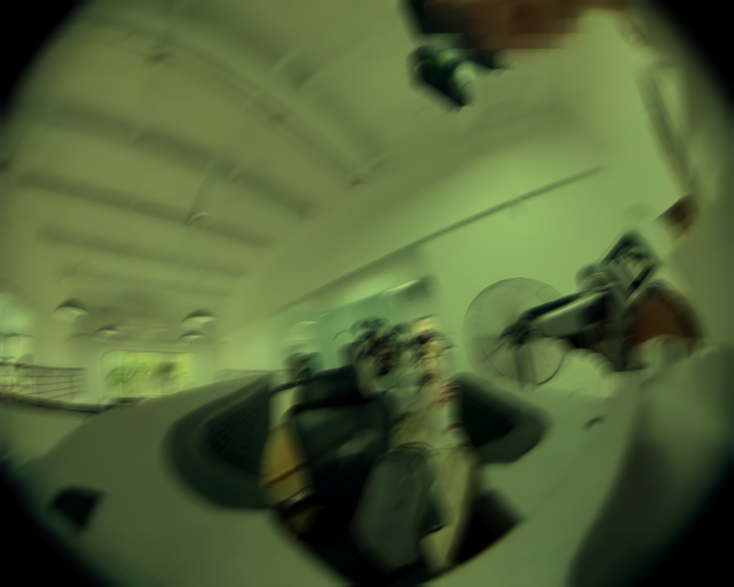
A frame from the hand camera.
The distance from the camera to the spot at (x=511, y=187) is 1.33 m.
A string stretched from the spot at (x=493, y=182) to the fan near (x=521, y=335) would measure 1.52 m.
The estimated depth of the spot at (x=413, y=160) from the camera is 1.98 m.
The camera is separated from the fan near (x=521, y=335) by 1.01 m.
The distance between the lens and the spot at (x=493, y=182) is 1.43 m.
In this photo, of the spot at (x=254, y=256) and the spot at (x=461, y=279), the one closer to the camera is the spot at (x=461, y=279).
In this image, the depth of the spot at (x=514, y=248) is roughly 1.35 m.
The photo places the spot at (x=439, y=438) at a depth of 1.66 m.
